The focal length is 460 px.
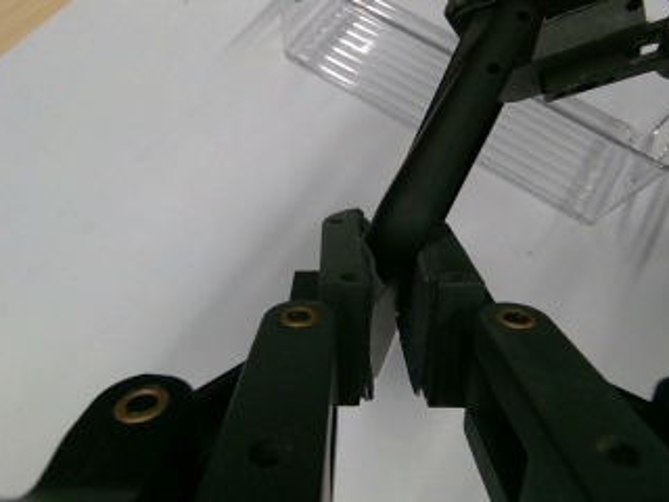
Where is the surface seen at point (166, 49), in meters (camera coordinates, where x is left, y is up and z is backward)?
(0.122, 0.147, -0.334)

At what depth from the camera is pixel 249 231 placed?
0.284 metres

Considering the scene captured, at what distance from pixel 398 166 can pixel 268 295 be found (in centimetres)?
12.2

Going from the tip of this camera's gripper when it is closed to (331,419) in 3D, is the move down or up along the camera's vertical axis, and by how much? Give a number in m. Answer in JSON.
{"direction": "down", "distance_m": 0.019}

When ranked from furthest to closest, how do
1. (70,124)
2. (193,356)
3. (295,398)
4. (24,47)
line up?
1. (24,47)
2. (70,124)
3. (193,356)
4. (295,398)

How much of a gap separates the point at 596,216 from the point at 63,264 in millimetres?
336

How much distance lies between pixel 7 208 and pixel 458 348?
1.003 ft

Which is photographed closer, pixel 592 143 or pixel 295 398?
pixel 295 398

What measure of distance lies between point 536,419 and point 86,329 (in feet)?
0.867

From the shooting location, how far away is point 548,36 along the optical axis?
0.103 meters

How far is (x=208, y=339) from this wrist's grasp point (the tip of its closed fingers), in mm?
178

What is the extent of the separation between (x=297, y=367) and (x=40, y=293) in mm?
261

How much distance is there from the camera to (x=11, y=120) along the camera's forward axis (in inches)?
12.09

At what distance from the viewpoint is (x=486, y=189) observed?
0.302m

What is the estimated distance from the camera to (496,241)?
0.288 metres

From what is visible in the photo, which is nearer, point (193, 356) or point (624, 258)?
point (193, 356)

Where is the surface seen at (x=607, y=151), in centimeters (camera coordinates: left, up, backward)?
(-19.5, 7.1, -31.5)

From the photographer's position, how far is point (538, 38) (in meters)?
0.104

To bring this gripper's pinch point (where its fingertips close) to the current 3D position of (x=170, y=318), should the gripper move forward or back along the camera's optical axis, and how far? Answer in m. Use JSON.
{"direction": "forward", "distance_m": 0.152}

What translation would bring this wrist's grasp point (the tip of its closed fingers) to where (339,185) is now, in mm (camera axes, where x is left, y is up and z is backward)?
(11, 45, -187)

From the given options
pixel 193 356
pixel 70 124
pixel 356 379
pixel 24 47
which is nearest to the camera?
pixel 356 379

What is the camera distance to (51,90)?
0.317 metres

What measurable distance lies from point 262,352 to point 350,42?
325 mm

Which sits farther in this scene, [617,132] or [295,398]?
[617,132]

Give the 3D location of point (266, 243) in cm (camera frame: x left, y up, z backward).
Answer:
(4.1, 0.4, -28.2)

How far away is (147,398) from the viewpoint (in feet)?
0.202

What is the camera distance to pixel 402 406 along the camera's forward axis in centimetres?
24.9
